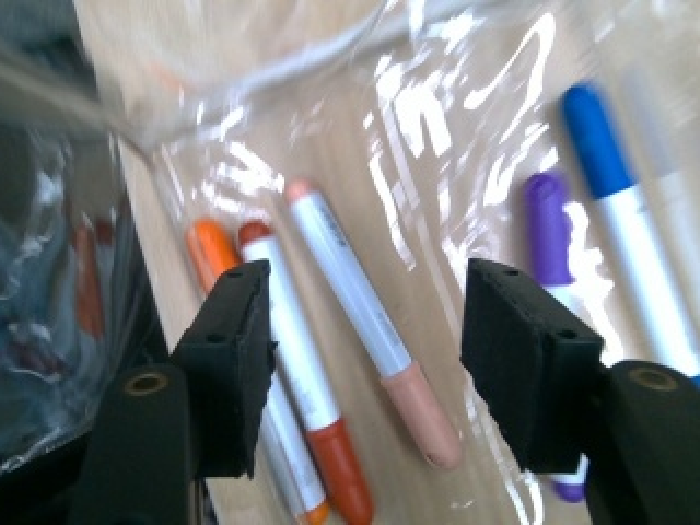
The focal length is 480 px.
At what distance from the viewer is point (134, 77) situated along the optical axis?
202mm

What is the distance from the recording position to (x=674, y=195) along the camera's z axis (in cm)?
21.1

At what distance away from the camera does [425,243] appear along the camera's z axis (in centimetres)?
20.7

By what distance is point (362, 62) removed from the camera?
20.6 centimetres

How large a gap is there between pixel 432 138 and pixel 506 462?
14.4cm

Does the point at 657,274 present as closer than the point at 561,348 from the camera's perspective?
No

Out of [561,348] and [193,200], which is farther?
[193,200]

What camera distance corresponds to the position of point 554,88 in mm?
209

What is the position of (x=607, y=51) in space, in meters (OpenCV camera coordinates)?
(0.111, -0.091, 0.210)

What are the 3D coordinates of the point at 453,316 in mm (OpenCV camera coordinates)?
(45, 23, 208)

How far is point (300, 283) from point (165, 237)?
62 mm

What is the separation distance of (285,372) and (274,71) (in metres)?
0.128

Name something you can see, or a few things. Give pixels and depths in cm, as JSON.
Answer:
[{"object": "orange-capped marker", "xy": [296, 362], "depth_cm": 19.2}, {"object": "peach cap", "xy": [421, 414], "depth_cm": 19.8}, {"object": "purple marker", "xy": [552, 232], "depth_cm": 19.7}, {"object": "blue marker", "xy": [617, 208], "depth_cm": 19.7}]

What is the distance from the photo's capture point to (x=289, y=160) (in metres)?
0.205

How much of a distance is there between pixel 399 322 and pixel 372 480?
2.75 inches

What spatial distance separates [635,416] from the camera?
61mm

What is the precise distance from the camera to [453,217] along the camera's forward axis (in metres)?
0.207
